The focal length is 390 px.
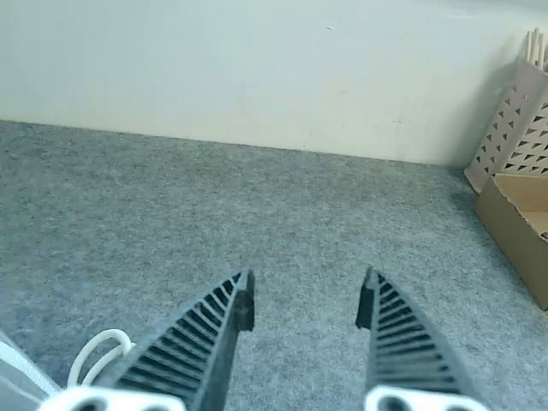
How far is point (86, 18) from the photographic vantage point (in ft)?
1.45

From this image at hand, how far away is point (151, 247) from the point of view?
359mm

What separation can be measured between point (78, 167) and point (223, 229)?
187 millimetres

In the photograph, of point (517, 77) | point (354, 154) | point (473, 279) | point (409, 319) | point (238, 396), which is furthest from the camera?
point (354, 154)

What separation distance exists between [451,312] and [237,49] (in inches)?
14.80

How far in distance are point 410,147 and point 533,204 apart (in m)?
0.17

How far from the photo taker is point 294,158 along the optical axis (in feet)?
1.73

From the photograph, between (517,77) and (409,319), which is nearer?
(409,319)

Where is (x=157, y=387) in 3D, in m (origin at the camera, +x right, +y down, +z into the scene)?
(-0.027, 0.038, 0.081)

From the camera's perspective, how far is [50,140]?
0.47 m

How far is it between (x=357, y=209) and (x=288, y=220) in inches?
3.57

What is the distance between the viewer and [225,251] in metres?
0.37

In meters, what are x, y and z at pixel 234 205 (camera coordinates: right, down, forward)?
(-0.056, 0.000, 0.424)

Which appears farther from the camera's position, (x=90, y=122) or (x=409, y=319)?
(x=90, y=122)

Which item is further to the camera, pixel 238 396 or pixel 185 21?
pixel 185 21

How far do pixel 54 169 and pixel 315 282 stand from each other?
31.1 cm

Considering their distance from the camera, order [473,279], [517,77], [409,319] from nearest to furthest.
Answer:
[409,319] < [473,279] < [517,77]

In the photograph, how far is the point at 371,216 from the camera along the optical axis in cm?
44.8

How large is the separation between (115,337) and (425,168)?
1.510 ft

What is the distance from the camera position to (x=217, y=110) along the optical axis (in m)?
0.52

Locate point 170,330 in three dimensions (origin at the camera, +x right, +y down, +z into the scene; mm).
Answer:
(-29, 31, 97)

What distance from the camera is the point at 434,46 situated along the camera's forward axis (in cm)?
48.0

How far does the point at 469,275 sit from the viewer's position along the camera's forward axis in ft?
1.29
